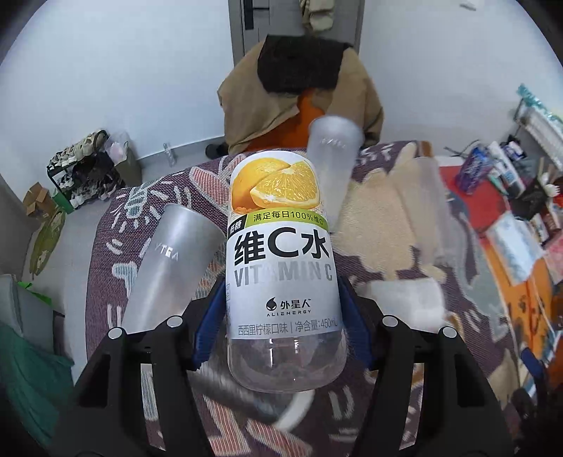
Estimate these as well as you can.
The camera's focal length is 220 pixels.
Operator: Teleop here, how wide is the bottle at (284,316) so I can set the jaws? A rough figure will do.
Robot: 2 inches
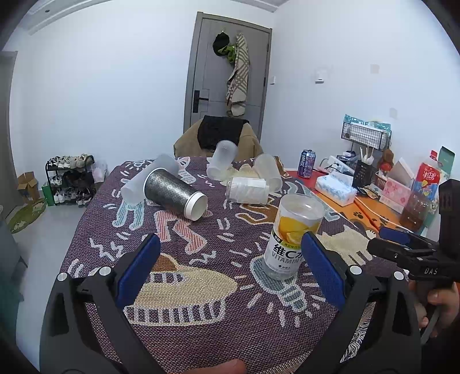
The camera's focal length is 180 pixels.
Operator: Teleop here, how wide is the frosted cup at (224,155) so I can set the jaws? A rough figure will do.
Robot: 3 inches
